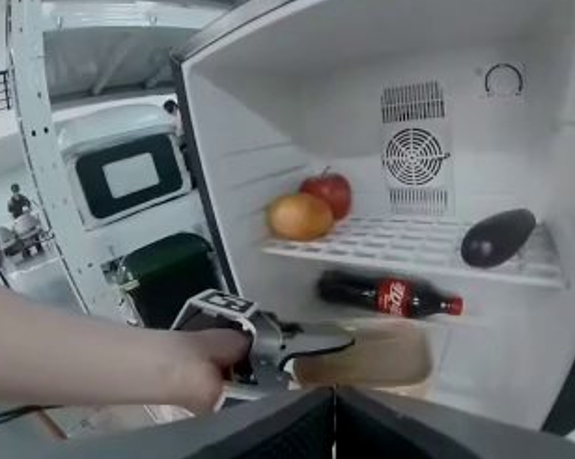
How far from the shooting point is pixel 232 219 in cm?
35.8

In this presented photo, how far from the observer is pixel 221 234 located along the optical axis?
352 millimetres

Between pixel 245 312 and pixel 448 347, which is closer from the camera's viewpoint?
pixel 245 312

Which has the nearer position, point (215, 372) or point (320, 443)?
point (320, 443)

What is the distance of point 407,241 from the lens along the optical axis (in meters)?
0.303

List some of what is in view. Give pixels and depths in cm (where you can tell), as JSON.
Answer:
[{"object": "container", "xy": [372, 355]}, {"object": "apple", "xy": [329, 193], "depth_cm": 39.6}, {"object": "wire shelf", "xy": [411, 256]}, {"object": "cola bottle", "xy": [392, 295], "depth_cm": 40.0}]

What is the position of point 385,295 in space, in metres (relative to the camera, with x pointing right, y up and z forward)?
(0.150, -0.102, 0.407)

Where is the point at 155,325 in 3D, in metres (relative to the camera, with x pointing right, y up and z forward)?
(-0.390, -0.273, 0.776)

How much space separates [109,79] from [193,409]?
97.4 cm

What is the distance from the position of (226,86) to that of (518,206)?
39.8cm

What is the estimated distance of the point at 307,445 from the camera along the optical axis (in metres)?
0.080

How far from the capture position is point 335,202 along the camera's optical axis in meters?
0.398

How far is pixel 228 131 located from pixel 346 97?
181mm

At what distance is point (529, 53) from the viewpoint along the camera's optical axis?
224 mm

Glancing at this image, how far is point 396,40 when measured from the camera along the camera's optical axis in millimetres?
258

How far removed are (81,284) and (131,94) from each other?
0.816 m

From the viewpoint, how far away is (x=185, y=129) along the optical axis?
32.4cm

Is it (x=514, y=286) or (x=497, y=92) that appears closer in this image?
(x=497, y=92)
